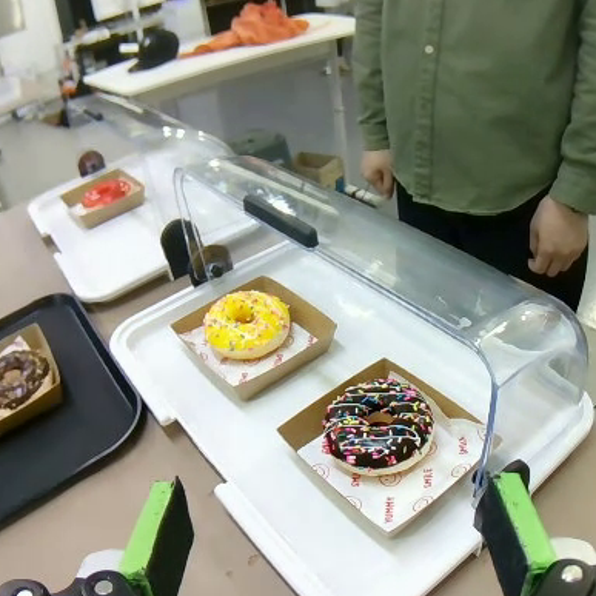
<question>is the donut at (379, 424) less than 4 cm across</question>
<answer>No.</answer>
<question>Determine whether the brown cardboard dish at (304, 316) is down or up from the donut in the image.</question>
<answer>Up.</answer>
